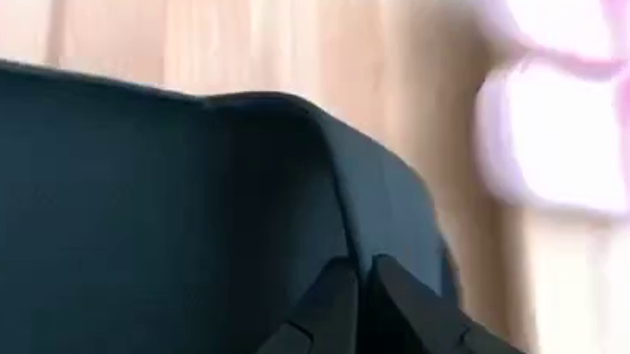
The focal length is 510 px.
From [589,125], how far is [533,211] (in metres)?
0.065

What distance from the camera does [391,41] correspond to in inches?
13.11

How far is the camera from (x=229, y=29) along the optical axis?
26.6 cm

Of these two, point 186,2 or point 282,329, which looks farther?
point 186,2

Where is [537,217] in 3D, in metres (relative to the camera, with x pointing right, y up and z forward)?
(0.135, -0.025, 0.308)

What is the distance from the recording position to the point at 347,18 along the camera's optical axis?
31.5 centimetres

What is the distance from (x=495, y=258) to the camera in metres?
0.312

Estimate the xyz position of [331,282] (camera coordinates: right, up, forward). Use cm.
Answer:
(0.3, -1.9, 8.9)

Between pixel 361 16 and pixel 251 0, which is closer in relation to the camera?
pixel 251 0

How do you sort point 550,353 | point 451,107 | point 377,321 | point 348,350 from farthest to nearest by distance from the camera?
point 451,107 > point 550,353 > point 377,321 > point 348,350

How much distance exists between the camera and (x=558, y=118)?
0.959 feet

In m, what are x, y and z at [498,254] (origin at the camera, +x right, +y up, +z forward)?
(0.112, -0.047, 0.309)

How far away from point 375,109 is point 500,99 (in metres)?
0.076

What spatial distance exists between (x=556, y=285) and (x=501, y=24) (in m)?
0.160

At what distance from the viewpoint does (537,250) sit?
0.994 feet

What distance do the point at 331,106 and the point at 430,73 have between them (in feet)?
0.306

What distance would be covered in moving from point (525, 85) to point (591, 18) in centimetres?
10.5

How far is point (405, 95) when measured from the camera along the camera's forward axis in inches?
13.05

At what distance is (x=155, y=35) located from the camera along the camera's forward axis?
0.794ft

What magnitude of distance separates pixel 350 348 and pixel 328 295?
0.017m

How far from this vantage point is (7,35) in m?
0.206

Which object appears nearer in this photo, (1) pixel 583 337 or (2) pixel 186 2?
(2) pixel 186 2

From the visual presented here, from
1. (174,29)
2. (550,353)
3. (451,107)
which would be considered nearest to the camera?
(174,29)
